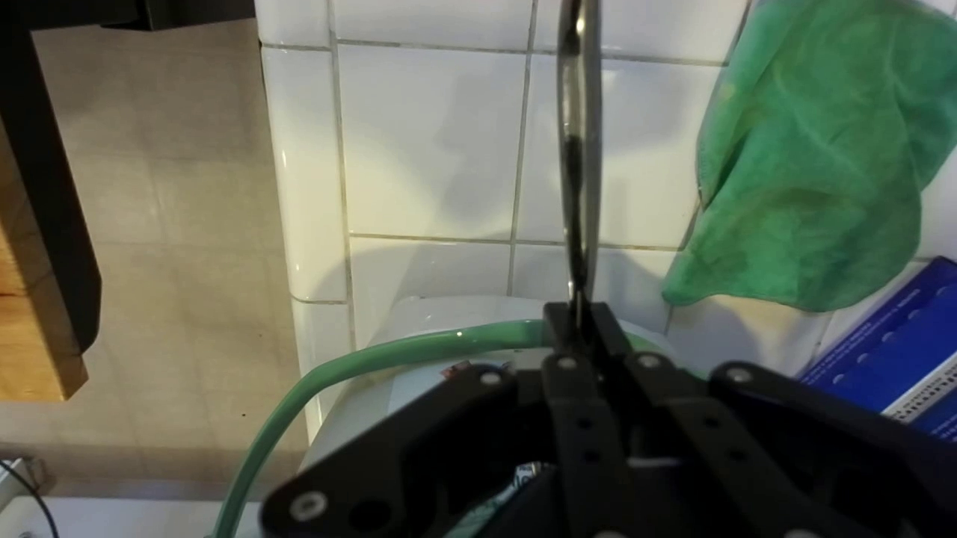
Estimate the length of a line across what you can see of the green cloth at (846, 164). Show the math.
Real size: about 14.0 cm
Edge pixels: (700, 131), (928, 184)
Size in the image = sqrt((928 - 700)^2 + (184 - 131)^2) = 234 px
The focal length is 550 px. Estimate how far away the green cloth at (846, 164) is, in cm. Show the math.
Distance from the camera = focal length * real size / size in the image = 550 * 14.0 / 234 = 32.9 cm
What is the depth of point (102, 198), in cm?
132.7
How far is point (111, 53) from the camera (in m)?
1.17
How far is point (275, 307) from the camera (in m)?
1.48
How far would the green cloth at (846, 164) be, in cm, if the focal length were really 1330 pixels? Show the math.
Distance from the camera = focal length * real size / size in the image = 1330 * 14.0 / 234 = 79.6 cm
